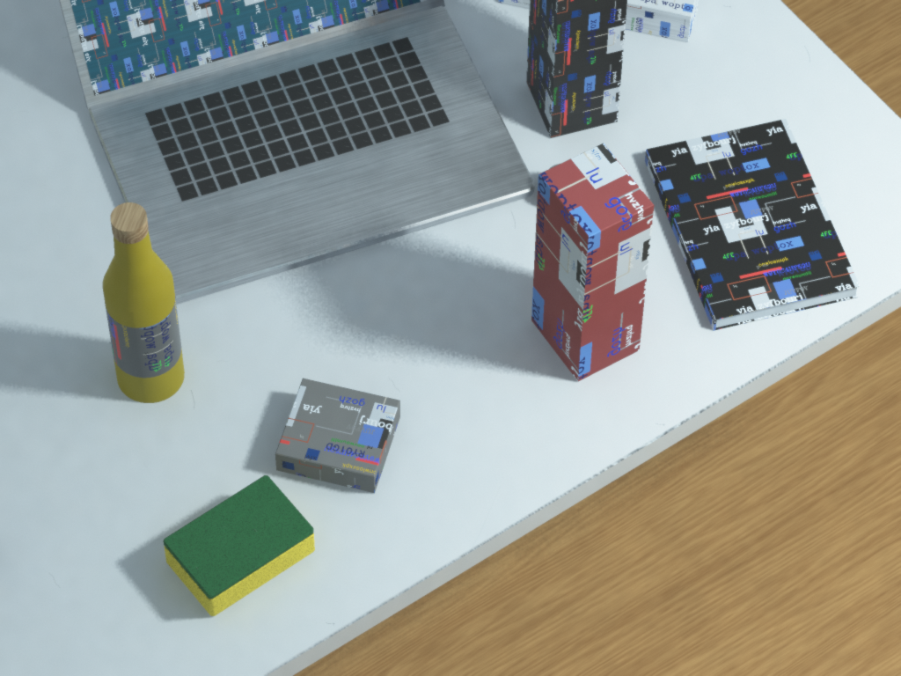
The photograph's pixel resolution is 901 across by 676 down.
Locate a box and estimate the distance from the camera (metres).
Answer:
(338, 435), 2.536 metres

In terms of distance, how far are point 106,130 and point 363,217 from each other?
10.31 inches

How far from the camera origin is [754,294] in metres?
2.636

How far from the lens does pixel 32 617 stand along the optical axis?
8.082 ft

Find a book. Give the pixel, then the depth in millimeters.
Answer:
(750, 224), 2680 millimeters

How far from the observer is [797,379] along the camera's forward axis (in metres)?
3.336

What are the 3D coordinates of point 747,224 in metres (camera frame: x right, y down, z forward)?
(0.271, -0.103, 2.680)

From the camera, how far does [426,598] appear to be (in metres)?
3.171

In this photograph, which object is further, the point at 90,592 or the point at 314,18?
the point at 314,18

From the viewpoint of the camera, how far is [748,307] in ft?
8.620

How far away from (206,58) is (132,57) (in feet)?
0.234

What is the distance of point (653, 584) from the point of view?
318.2 cm

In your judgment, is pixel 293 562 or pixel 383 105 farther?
pixel 383 105

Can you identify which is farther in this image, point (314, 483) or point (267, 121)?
point (267, 121)

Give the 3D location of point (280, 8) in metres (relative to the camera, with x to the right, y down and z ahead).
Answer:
(-0.161, -0.312, 2.787)

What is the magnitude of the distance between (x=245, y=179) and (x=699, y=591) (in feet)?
2.544

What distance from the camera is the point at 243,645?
8.035ft

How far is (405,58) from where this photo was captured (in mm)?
2798

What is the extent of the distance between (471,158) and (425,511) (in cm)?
37.8
